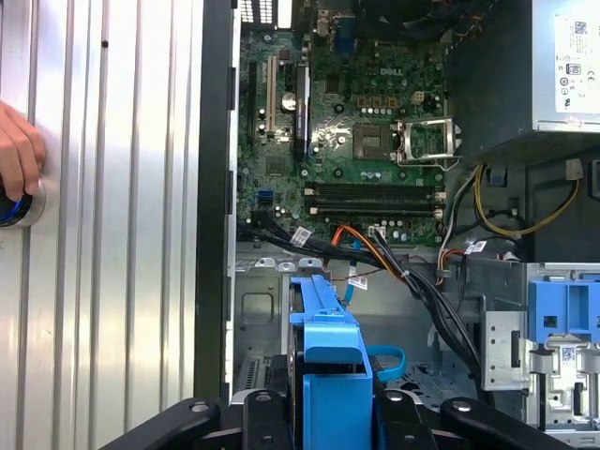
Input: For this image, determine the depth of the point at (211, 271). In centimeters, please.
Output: about 26.0 cm
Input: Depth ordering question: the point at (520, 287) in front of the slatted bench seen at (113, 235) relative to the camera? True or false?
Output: true
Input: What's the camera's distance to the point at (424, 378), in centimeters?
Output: about 41.5 cm
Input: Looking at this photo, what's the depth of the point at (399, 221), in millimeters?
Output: about 419 mm
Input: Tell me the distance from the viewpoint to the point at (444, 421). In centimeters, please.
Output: about 11.1 cm
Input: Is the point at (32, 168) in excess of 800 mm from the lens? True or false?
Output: false
